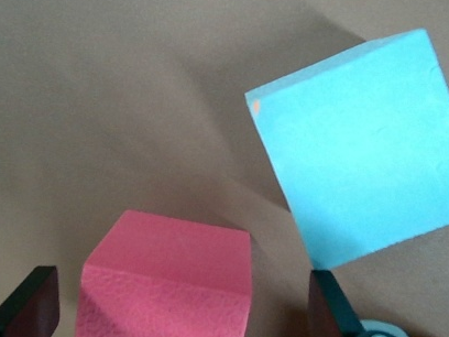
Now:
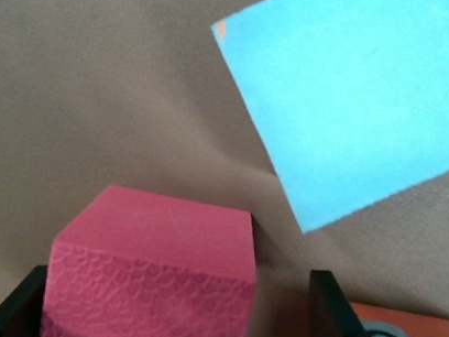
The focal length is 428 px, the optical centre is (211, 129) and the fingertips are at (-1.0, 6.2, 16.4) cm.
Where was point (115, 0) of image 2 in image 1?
[155, 53]
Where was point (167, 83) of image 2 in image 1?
[199, 127]
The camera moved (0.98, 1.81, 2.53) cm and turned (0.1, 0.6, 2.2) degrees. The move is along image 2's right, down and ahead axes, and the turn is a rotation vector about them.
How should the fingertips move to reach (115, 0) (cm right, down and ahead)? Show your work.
Same point in image 1: (155, 53)
Lens distortion: small
Without the rotation = (155, 53) rotated by (-0.1, -0.6, -2.2) degrees = (148, 56)
Parallax in y = 56 − 0 = 56 px
Pixels from centre = 56 − 129 = -73 px
Depth = (focal length × move down − pixels from centre × move ahead) ÷ parallax = (428 × 1.81 − (-73) × 2.53) ÷ 56 = (774.68 − (-184.69)) ÷ 56 = 959.37 ÷ 56 = 17.1 cm
Right of the camera = (x − centre x) × depth ÷ focal length = (115 − 211) × 17.1 ÷ 428 = -3.8 cm
Down from the camera = (y − centre y) × depth ÷ focal length = (0 − 129) × 17.1 ÷ 428 = -5.2 cm
Offset = (right, down, depth) − fingertips = (-3.8, -5.2, 17.1) − (-1.0, 6.2, 16.4) = (-2.8, -11.4, 0.7) cm
Between the fingers? no
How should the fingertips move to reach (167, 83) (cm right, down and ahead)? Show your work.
Same point in image 1: (199, 127)
Lens distortion: small
Without the rotation = (199, 127) rotated by (-0.1, -0.6, -2.2) degrees = (194, 128)
Parallax in y = 128 − 83 = 45 px
Pixels from centre = 128 − 129 = -1 px
Depth = (focal length × move down − pixels from centre × move ahead) ÷ parallax = (428 × 1.81 − (-1) × 2.53) ÷ 45 = (774.68 − (-2.53)) ÷ 45 = 777.21 ÷ 45 = 17.3 cm
Right of the camera = (x − centre x) × depth ÷ focal length = (167 − 211) × 17.3 ÷ 428 = -1.8 cm
Down from the camera = (y − centre y) × depth ÷ focal length = (83 − 129) × 17.3 ÷ 428 = -1.9 cm
Offset = (right, down, depth) − fingertips = (-1.8, -1.9, 17.3) − (-1.0, 6.2, 16.4) = (-0.8, -8.1, 0.9) cm
Between the fingers? no
